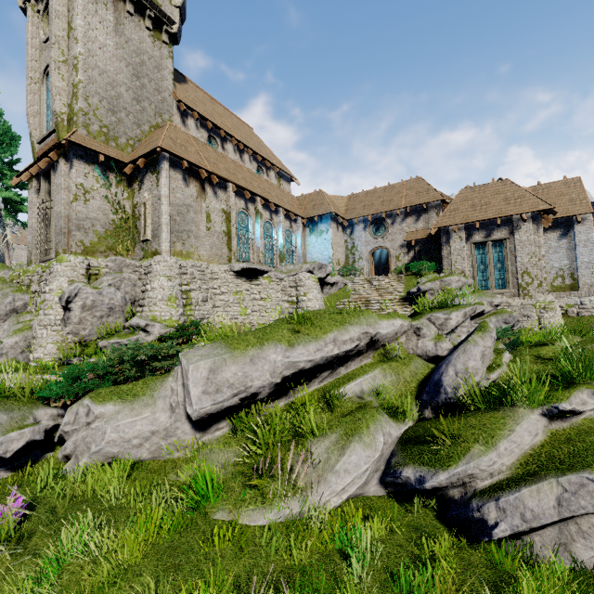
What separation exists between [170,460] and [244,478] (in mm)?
2080

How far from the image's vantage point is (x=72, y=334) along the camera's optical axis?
1326 cm

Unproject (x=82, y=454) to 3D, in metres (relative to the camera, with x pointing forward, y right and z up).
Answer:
(6.57, -4.75, -3.48)

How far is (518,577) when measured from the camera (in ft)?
14.0

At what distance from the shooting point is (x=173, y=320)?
14477mm

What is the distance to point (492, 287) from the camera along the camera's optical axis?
2058 centimetres

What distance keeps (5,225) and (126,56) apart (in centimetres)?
1425

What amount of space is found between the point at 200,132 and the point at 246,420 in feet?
73.6

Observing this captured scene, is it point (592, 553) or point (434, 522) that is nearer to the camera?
point (592, 553)

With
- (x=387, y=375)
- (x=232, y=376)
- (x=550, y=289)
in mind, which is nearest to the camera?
(x=232, y=376)

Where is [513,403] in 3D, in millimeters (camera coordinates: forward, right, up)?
(5820, 4247, -2083)

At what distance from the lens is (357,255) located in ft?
94.6

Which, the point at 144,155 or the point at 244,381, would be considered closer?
the point at 244,381

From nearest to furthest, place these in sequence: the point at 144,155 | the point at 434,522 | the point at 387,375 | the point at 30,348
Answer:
1. the point at 434,522
2. the point at 387,375
3. the point at 30,348
4. the point at 144,155

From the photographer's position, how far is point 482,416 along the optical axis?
5820 mm

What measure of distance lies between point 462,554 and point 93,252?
18.5 meters

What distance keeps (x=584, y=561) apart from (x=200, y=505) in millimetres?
5959

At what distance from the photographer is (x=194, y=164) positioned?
17.4 meters

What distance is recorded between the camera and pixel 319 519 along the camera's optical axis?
5383 mm

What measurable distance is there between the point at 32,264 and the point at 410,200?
27756 mm

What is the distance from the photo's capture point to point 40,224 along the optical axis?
17.2 meters

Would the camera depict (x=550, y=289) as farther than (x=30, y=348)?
Yes

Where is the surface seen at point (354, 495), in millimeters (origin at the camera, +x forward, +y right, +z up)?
(6016, 1156, -4014)
